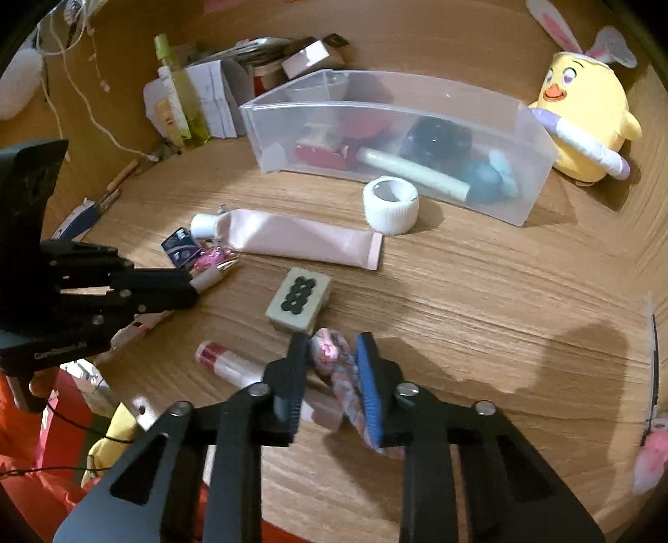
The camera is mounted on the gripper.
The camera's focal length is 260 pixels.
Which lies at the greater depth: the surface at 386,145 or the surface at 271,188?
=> The surface at 271,188
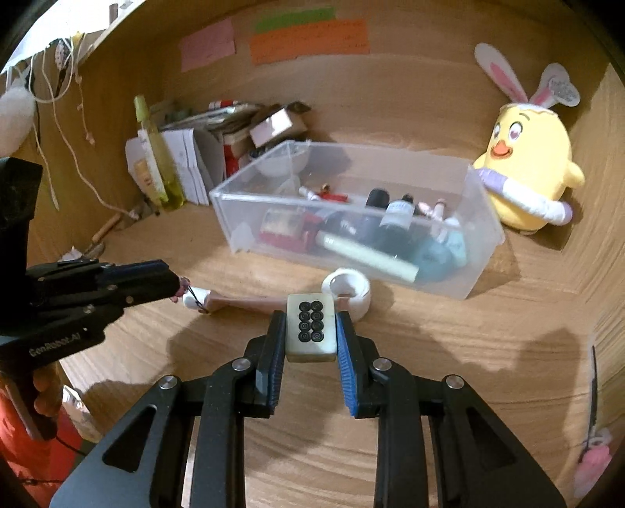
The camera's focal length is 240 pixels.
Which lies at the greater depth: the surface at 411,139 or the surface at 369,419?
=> The surface at 411,139
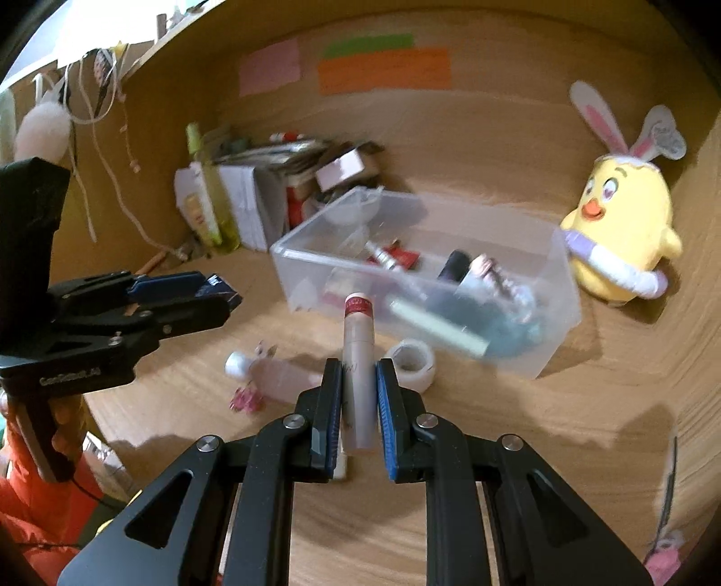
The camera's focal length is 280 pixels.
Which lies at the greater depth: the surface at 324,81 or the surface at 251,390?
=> The surface at 324,81
